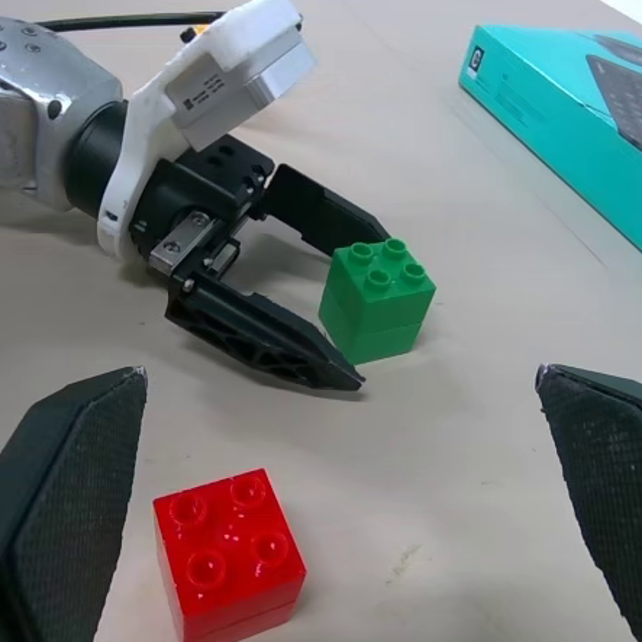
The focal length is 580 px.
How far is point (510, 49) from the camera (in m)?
0.39
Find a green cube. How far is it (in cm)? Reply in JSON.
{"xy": [377, 299], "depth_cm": 20.1}
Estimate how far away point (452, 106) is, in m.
0.41
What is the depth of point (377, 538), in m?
0.17
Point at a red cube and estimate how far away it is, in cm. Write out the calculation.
Position in the image: (229, 560)
Edges: (165, 581), (296, 543)
Size in pixels = √((296 − 165)² + (581 − 543)²) = 136 px
True size ≈ 3.1 cm
Depth = focal length × true size ÷ size in pixels = 580 × 3.1 ÷ 136 = 13.2 cm
